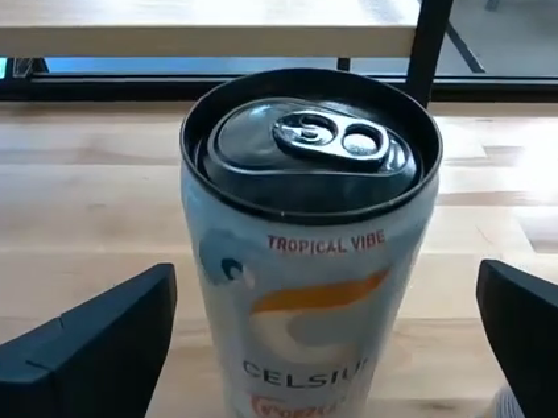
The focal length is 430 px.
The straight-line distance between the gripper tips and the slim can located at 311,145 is 3.7 cm.
